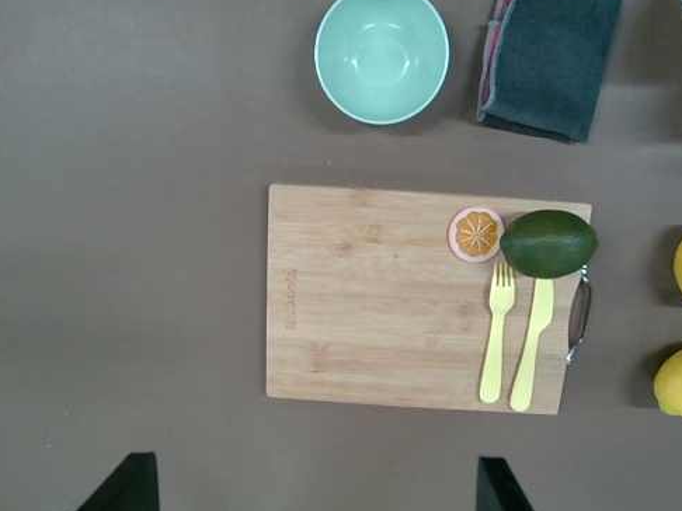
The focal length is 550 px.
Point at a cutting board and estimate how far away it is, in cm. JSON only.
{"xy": [378, 317], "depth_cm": 58.3}
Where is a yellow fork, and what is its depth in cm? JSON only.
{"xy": [503, 275], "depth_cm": 56.0}
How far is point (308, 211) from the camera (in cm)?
55.8
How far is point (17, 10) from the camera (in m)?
0.531
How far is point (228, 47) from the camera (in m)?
0.534
